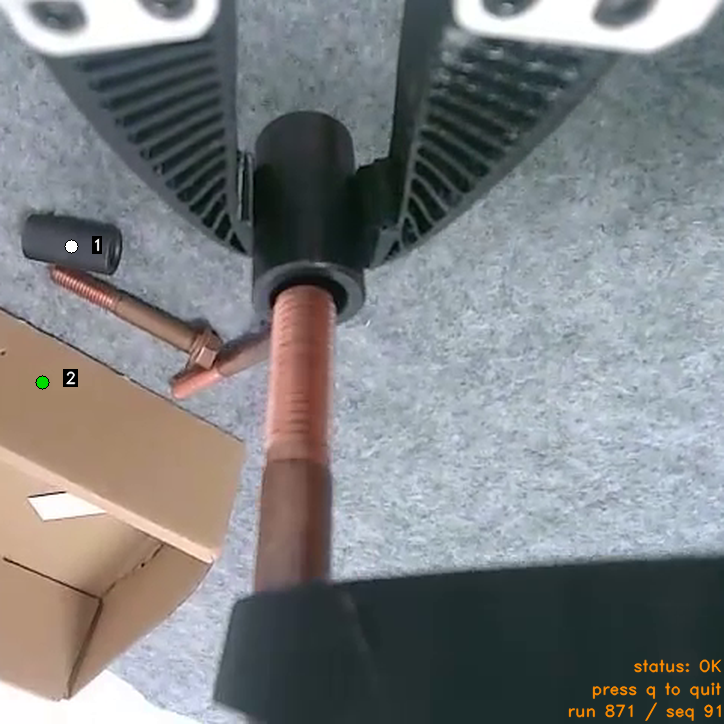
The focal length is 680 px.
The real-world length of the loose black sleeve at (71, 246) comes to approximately 1.5 in.
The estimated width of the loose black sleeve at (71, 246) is 0.8 in.
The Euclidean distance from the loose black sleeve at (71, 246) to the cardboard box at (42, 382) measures 2.5 in.
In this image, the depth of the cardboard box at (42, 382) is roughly 11.4 in.
